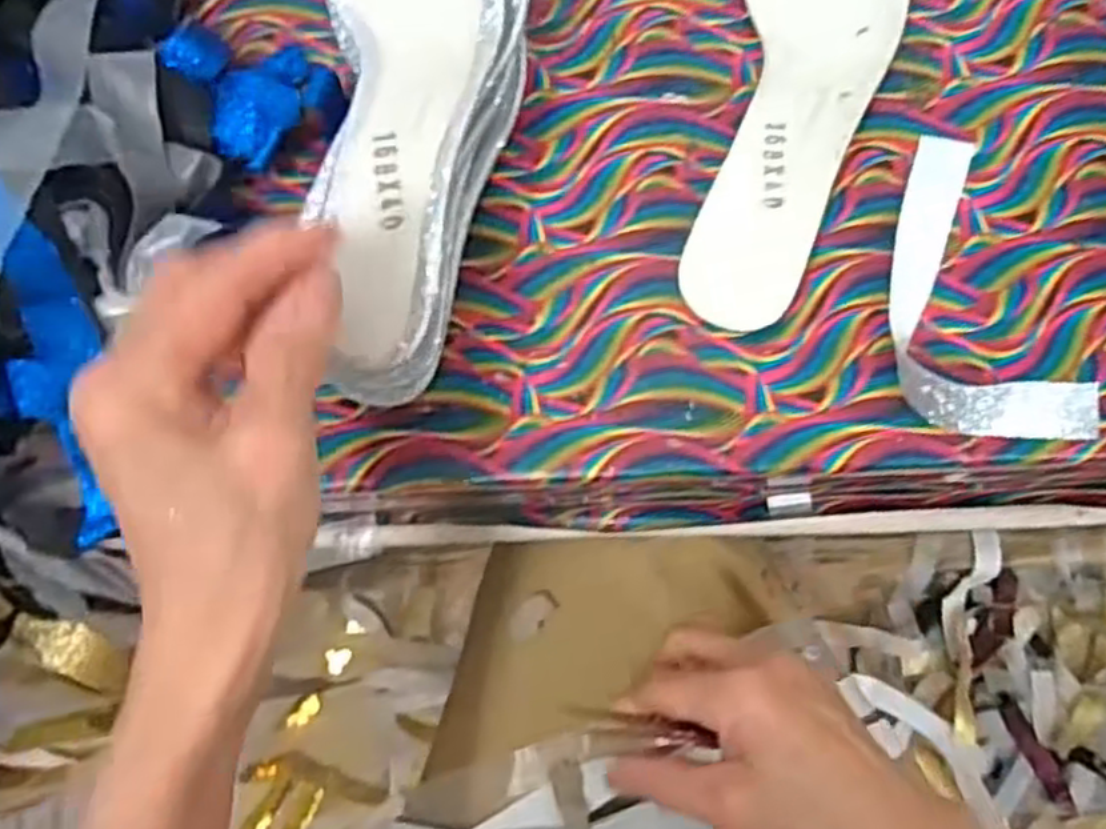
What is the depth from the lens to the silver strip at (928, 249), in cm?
39.7
